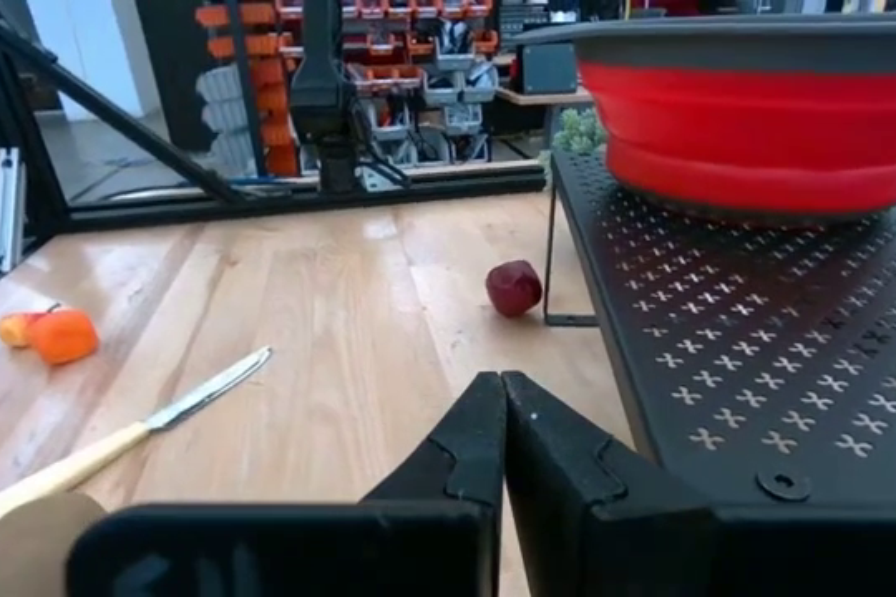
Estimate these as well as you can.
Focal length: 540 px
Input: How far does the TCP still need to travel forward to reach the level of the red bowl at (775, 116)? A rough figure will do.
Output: 0.11 m.
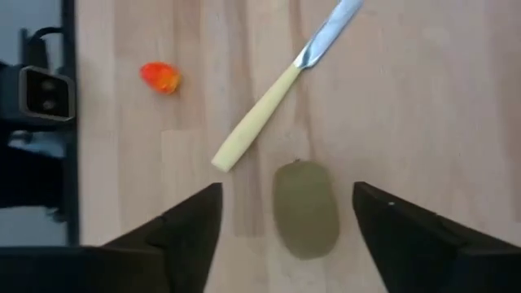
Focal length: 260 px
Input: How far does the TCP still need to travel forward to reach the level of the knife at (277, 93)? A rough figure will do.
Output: 0.13 m.
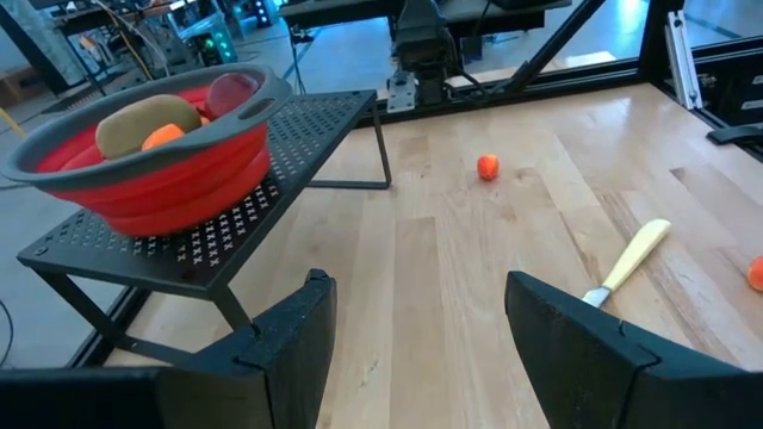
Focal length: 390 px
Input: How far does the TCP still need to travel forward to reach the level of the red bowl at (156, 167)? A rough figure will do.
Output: 0.13 m.
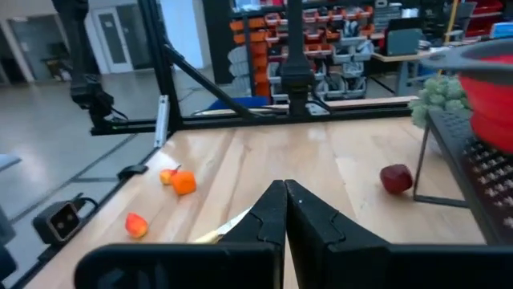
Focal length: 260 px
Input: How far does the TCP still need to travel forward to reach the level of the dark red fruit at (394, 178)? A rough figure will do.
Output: 0.25 m.
